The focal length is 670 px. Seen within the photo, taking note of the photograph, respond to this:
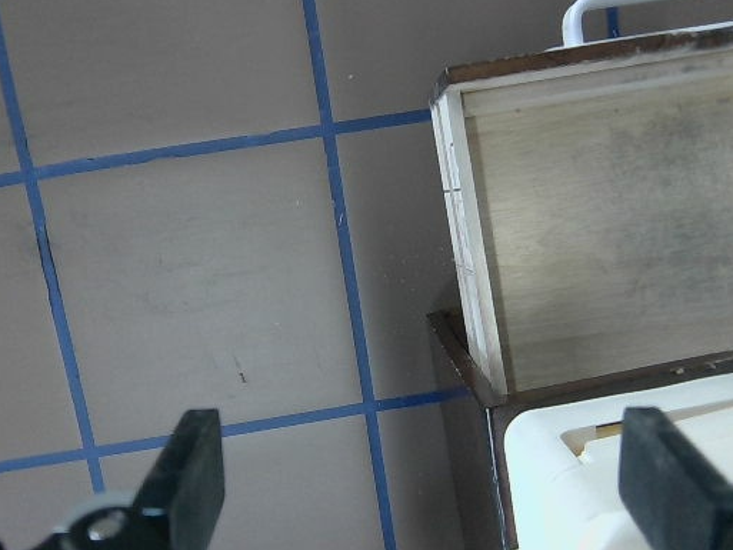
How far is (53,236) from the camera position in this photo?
53.7cm

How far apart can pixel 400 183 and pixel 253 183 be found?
0.391 ft

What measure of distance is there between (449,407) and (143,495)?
0.420 metres

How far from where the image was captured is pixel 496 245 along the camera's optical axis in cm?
43.1

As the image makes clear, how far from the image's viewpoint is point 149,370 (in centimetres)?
56.0

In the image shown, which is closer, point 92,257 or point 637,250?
point 637,250

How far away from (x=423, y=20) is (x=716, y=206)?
0.257 meters

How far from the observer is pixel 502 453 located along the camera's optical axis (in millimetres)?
358

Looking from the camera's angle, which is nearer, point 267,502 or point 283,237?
point 283,237

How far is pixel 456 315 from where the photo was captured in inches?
21.28

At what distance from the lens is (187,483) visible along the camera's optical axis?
12.0 cm

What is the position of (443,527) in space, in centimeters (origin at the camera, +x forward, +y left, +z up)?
(59.7, -6.8, -22.3)

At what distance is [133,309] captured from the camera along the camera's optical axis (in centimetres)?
55.0

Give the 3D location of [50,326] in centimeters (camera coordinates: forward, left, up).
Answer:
(55.0, 25.8, -4.2)

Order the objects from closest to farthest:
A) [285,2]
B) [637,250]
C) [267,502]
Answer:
1. [637,250]
2. [285,2]
3. [267,502]

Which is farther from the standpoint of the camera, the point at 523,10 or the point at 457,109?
the point at 523,10

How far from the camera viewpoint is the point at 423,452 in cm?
58.4

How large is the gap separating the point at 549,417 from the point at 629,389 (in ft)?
0.164

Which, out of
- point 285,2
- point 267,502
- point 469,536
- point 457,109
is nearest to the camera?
point 457,109

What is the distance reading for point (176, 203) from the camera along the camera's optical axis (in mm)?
537

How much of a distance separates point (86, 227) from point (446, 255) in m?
0.293

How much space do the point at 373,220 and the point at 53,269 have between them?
262 mm

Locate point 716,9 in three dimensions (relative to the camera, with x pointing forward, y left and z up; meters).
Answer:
(0.532, -0.284, 0.216)
